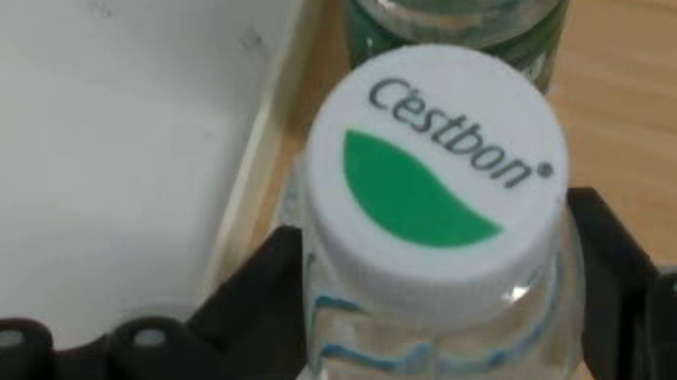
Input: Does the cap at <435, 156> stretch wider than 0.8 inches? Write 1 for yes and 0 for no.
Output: 1
